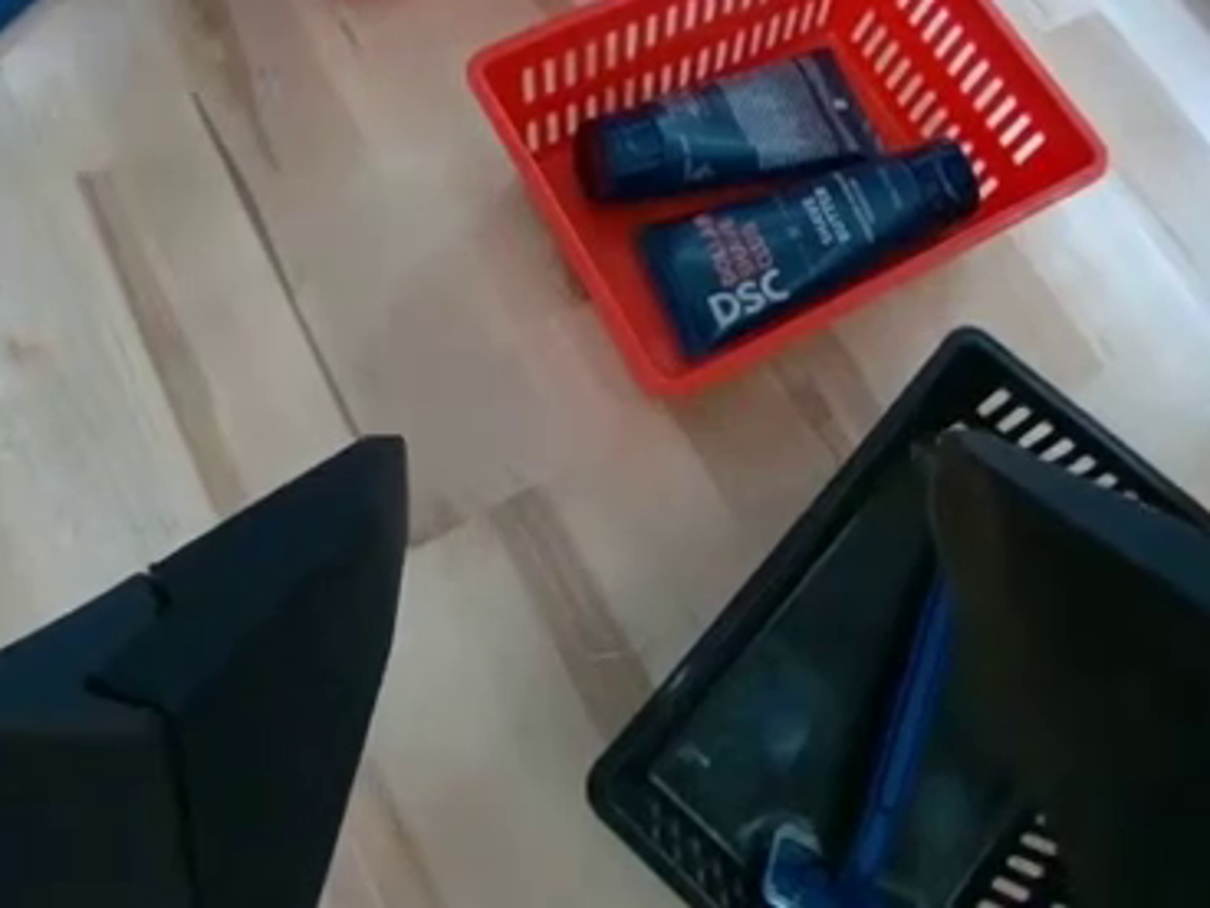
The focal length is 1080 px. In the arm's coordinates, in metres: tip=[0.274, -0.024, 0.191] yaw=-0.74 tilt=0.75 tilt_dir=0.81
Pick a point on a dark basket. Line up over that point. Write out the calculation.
Dark basket: at (974, 386)
Spot straight below the gripper: (617, 660)
Error right in the image ≈ 0.097 m
Error up in the image ≈ 0.069 m
Image right, in the arm's axes = (cos(yaw), sin(yaw)) = (cos(-0.74), sin(-0.74)) = (0.738, -0.674)
Image up, in the arm's axes = (-sin(yaw), cos(yaw)) = (0.674, 0.738)
Move = error right × image right + error up × image up = 0.097 × (0.738, -0.674) + 0.069 × (0.674, 0.738) = (0.118, -0.014) m
New position = tip + move = (0.274, -0.024) + (0.118, -0.014) = (0.392, -0.038) m
Length of the move = √(0.118² + (-0.014)²) = 0.119 m
Lined up to begin with (within 0.02 m)? 0.119 ≥ 0.02, so no
